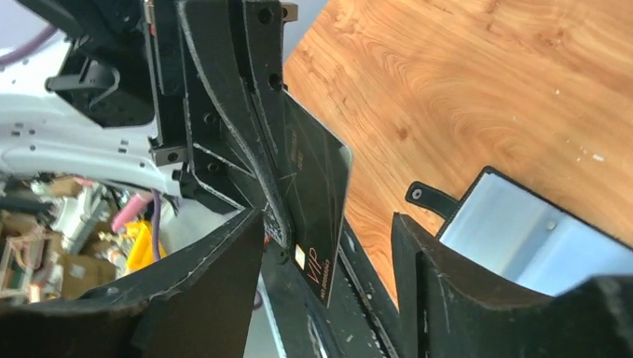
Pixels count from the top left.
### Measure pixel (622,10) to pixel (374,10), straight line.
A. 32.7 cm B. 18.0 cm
A

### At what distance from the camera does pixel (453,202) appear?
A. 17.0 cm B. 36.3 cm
B

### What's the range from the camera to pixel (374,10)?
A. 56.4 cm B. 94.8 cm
A

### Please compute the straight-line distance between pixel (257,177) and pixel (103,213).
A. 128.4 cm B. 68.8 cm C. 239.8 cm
A

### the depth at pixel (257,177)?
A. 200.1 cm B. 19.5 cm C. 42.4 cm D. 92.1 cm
B

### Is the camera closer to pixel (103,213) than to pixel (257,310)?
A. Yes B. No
B

